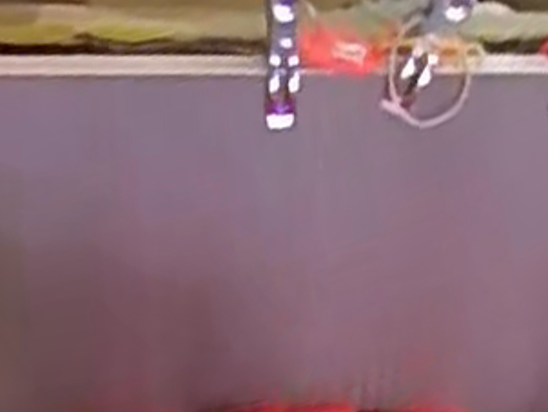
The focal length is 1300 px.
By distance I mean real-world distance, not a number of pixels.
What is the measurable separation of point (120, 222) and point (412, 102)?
5.57 inches

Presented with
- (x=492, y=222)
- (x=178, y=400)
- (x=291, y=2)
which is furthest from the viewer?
(x=178, y=400)

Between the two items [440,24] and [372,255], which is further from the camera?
[372,255]

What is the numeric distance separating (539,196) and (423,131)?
0.205ft

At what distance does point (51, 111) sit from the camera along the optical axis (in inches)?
21.10

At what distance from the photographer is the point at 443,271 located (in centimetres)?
58.6

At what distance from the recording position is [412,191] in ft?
1.85

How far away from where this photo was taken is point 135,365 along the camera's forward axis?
24.48 inches

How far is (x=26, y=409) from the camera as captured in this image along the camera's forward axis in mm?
629

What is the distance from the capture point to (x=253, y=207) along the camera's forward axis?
1.874 ft

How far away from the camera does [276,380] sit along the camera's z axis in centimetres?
62.3

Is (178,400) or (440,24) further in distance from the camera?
(178,400)

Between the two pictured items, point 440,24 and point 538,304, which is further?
point 538,304

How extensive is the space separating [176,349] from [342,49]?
17.3cm

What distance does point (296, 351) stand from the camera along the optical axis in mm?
617

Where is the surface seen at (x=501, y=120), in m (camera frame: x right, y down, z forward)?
(0.094, -0.035, 0.542)

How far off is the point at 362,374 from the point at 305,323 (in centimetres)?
3.8

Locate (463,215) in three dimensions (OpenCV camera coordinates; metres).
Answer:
(0.082, 0.004, 0.569)

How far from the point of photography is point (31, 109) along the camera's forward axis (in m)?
0.54

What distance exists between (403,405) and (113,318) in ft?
0.47

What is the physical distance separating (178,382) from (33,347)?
0.07 m

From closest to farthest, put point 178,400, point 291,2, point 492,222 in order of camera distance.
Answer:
point 291,2 < point 492,222 < point 178,400

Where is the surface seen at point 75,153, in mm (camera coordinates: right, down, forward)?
(-84, -22, 553)
